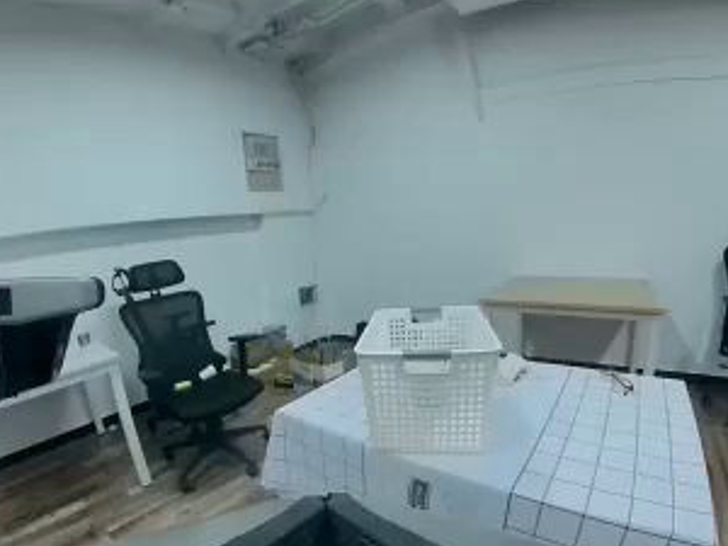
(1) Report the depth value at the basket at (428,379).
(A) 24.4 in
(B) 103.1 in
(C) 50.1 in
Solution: A
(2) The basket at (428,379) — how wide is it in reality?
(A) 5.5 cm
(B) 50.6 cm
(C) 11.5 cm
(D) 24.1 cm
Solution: D
